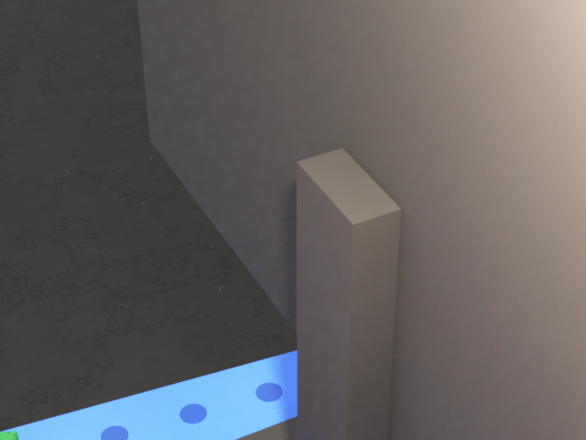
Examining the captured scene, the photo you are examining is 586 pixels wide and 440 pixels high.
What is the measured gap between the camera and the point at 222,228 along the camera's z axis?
0.81 m

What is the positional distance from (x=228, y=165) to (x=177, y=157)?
0.10 m

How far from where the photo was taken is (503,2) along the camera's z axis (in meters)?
0.45

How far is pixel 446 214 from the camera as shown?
53.6 centimetres

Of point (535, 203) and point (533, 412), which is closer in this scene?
point (535, 203)

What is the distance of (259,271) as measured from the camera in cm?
77.5

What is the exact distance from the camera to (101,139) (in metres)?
2.31

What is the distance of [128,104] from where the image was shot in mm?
2407

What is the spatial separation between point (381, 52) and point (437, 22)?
5.4 cm

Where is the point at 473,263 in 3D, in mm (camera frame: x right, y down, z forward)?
(76, 18, 527)

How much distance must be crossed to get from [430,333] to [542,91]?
6.71 inches

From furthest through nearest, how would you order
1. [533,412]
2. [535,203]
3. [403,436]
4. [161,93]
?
[161,93] > [403,436] > [533,412] > [535,203]

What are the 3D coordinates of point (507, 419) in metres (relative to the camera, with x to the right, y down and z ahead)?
(0.092, 0.085, 0.539)

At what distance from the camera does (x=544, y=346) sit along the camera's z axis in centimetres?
49.5

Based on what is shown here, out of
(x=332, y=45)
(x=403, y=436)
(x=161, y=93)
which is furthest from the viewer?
(x=161, y=93)

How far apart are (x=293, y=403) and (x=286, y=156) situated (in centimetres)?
23.9

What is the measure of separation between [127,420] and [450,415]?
321mm

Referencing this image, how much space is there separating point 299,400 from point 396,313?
0.359ft

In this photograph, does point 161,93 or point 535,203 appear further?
point 161,93

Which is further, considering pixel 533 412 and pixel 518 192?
pixel 533 412

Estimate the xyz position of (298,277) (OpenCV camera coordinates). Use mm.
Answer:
(3, 29, 641)

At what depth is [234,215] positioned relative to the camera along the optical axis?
787 mm

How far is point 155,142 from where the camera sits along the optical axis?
89.8 cm
